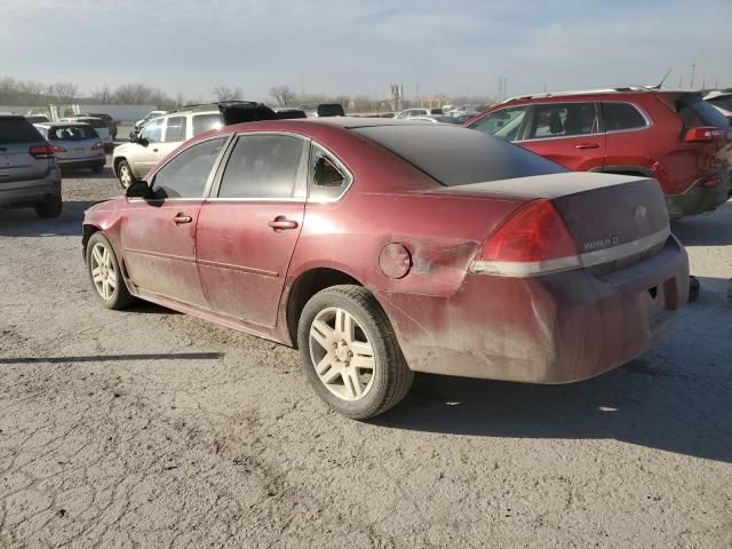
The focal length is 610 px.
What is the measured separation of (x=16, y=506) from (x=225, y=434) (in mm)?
939

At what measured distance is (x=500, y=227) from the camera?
258cm

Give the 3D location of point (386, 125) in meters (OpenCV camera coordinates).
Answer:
(0.12, -0.92, 3.78)

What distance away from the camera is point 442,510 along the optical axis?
2.46 m

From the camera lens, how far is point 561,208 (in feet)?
8.44

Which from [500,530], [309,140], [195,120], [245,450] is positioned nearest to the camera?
[500,530]

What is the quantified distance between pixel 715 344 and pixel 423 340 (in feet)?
7.64

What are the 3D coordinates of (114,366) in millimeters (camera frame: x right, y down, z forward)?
(-1644, 603, 4012)

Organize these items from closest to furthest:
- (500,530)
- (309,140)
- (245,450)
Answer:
(500,530), (245,450), (309,140)

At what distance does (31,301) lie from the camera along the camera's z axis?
561 cm

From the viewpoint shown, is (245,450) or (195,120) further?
(195,120)

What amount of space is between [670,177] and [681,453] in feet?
15.5

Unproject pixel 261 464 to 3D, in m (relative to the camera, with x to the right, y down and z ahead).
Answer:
(-0.48, 0.88, 2.82)

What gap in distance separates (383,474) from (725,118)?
6.61 metres

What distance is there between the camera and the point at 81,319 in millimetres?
4996

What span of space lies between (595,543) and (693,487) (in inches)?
24.1

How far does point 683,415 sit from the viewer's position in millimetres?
3115

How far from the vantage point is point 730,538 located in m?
2.23

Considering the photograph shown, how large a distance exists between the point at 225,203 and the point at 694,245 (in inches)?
222

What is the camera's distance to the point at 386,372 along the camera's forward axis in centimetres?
296

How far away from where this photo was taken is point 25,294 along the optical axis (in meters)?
5.86

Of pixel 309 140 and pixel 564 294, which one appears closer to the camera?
pixel 564 294

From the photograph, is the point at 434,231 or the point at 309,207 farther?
the point at 309,207
